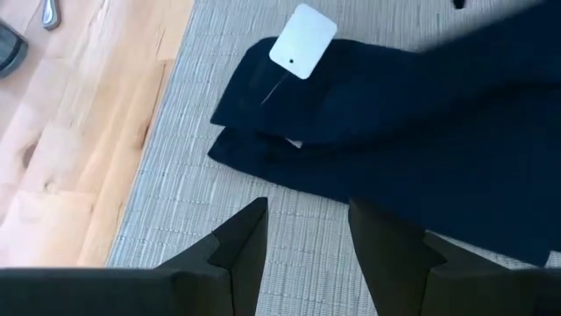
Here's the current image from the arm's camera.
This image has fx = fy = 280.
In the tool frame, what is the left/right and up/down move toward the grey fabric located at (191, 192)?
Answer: 3.3 inches left, 1.9 inches down
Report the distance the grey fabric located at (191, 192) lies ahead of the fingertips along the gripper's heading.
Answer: roughly 4.4 inches
